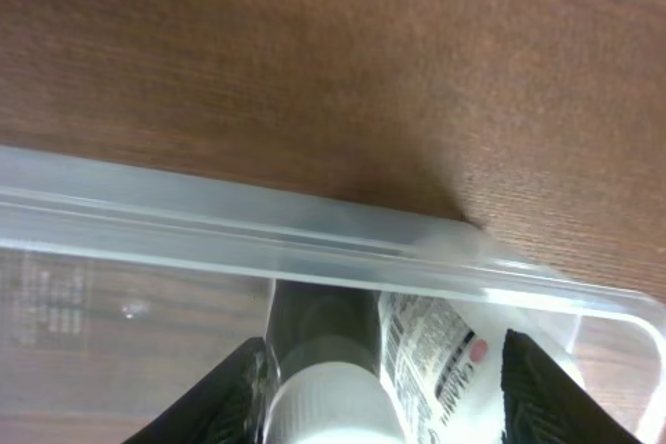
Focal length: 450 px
Scanning the image from left to right, is the white labelled bottle at 445,357 passed before the white cap at 333,400?

no

If they were exactly equal in size, which would fill more of the frame: the white cap at 333,400 or the white labelled bottle at 445,357?

the white cap

For a viewer looking at a mirror reflection of this photo, which item sits on the left-hand side, the white labelled bottle at 445,357 or the white cap at 333,400?

the white labelled bottle

